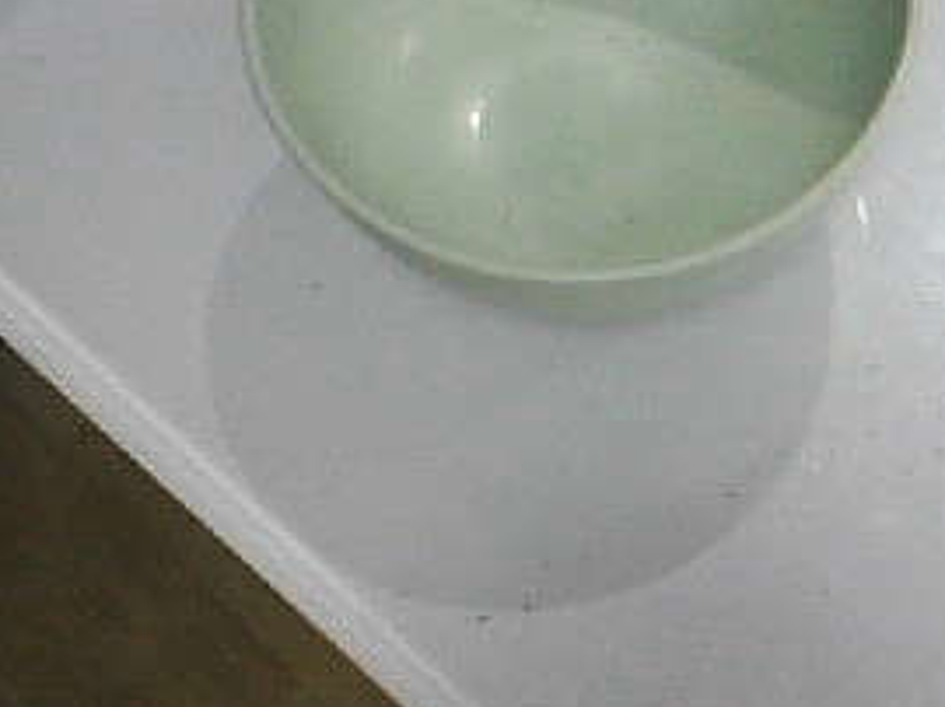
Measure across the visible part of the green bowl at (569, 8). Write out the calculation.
Physical span ≈ 13.3 cm
Opposite edges: (246, 8), (908, 8)
Span in the image = 908 - 246 = 662 px
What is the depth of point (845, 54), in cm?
37.2
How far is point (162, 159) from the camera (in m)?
0.405
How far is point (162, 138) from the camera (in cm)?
40.7
